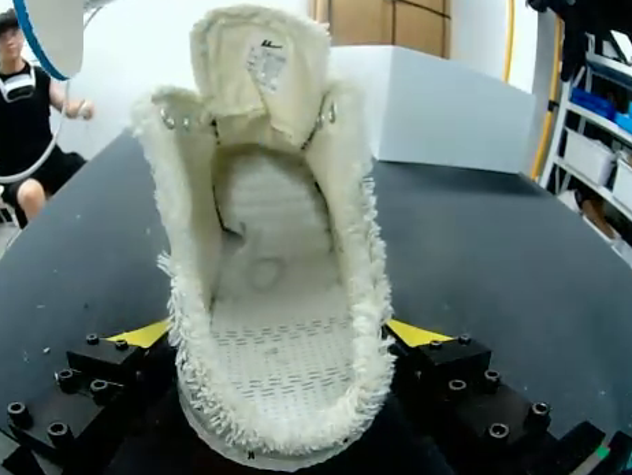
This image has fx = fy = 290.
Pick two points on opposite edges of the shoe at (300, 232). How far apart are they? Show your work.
Real size ≈ 7.0 cm
Endpoints: (170, 253), (375, 220)
Size in the image = √((375 - 170)² + (253 - 220)²) = 208 px
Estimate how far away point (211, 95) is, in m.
0.154
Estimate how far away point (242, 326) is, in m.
0.109
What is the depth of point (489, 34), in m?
0.953
